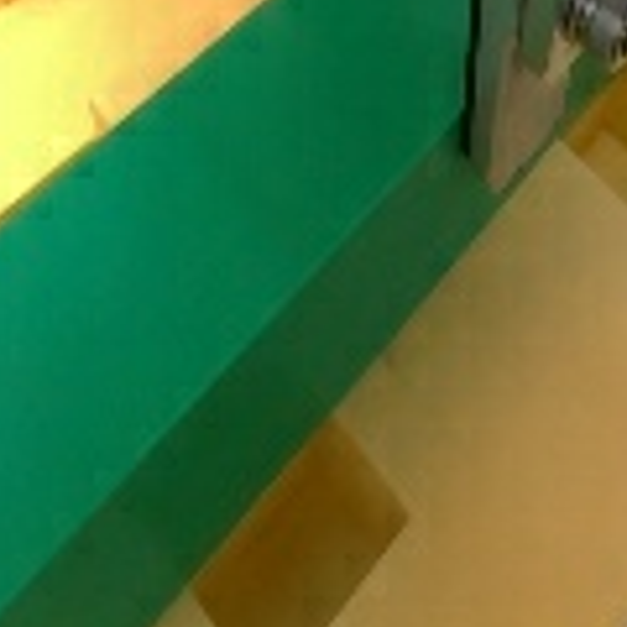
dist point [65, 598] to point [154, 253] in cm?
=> 3.5
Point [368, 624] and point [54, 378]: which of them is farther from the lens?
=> point [368, 624]
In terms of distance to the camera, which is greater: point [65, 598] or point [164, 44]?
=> point [164, 44]
